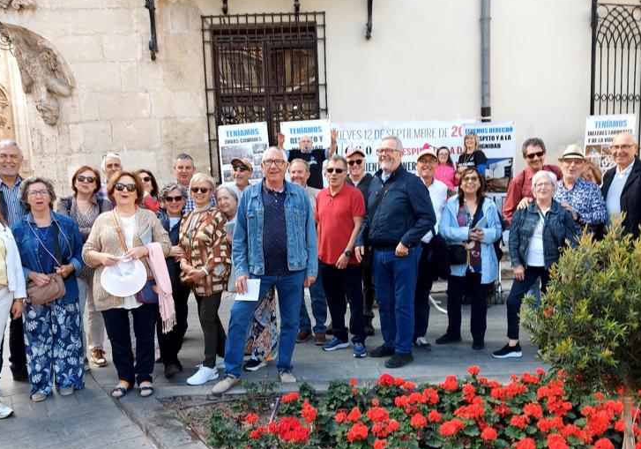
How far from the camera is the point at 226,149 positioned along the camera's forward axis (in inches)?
308

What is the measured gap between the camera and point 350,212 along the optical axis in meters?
4.90

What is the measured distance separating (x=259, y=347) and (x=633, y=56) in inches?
296

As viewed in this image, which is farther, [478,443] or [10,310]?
[10,310]

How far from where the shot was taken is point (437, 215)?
5.88 m

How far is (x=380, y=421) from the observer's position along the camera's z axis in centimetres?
319

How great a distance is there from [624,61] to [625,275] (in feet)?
24.4

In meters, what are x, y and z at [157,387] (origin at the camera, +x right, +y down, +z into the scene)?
(-1.30, 1.30, 4.33)

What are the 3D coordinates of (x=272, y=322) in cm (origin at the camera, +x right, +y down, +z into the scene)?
(-42, 87, 482)

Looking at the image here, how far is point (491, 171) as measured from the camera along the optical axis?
25.1 ft

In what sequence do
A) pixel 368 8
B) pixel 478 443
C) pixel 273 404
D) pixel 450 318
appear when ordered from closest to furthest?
1. pixel 478 443
2. pixel 273 404
3. pixel 450 318
4. pixel 368 8

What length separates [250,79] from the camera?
841 centimetres

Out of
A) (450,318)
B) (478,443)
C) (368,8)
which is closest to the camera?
(478,443)

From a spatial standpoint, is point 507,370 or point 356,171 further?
point 356,171

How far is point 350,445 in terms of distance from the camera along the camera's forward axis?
311cm

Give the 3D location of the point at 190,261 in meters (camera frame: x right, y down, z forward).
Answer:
(-1.04, 0.30, 4.36)

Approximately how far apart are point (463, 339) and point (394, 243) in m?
1.49

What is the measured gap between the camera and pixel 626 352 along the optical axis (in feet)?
8.27

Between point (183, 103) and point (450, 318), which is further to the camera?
point (183, 103)

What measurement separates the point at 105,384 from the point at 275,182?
7.14ft

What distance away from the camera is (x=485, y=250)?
4960 millimetres

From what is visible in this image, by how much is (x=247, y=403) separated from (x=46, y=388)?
1.64 metres

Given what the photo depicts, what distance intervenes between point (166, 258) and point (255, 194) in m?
0.94
